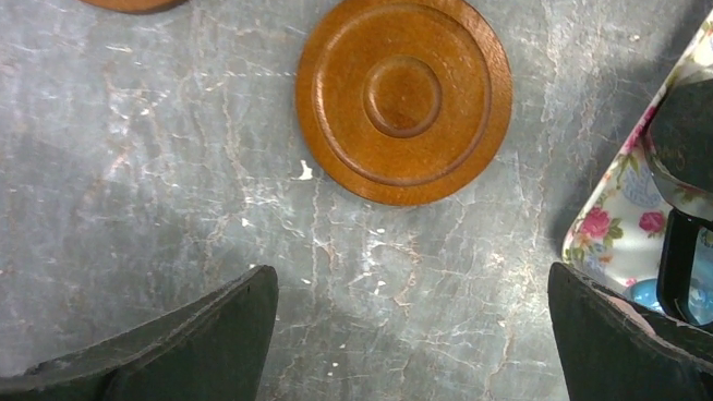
Report the distance the brown coaster at column 403, row 75 lies ahead of the fingertips along the gripper's heading.
A. 67 mm
B. 125 mm
C. 36 mm
D. 20 mm
=> B. 125 mm
Need the left-right offset of the brown coaster at column 403, row 75 wrt the fingertips. Give it in mm.
=> 3 mm left.
